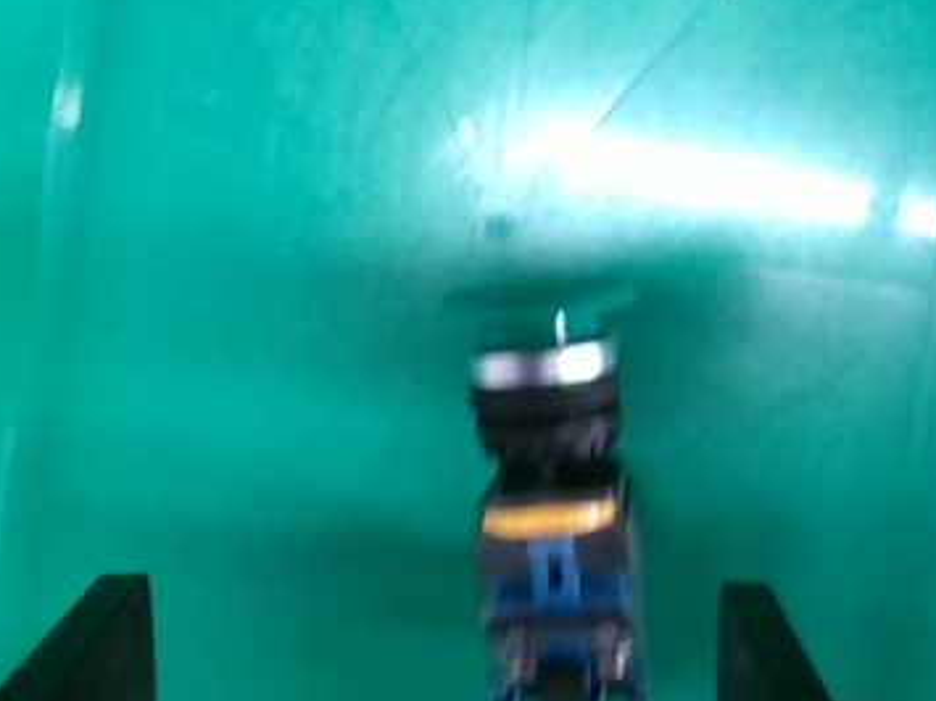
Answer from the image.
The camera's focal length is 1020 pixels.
Question: Fingertips to the green-capped button seen at (557, 515): how far?
Answer: Roughly 29 mm.

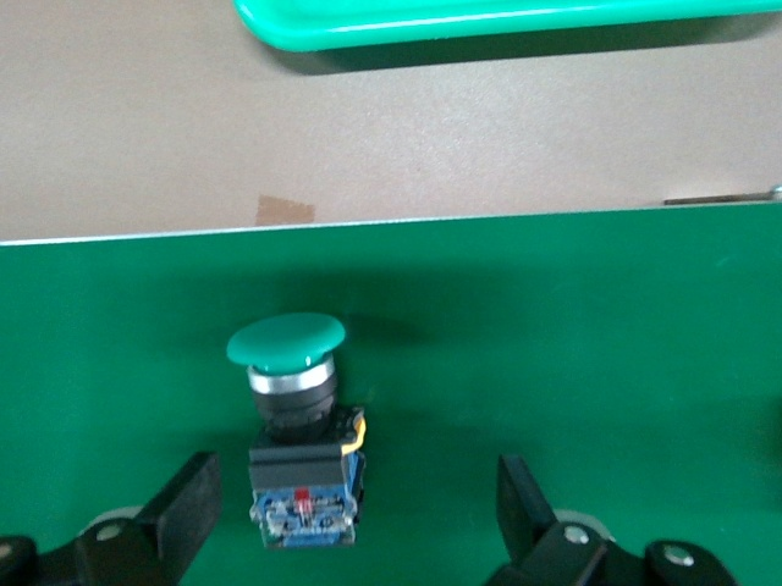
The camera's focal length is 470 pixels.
Question: Fingertips to the green-capped button seen at (298, 440): how far?
Answer: Roughly 25 mm.

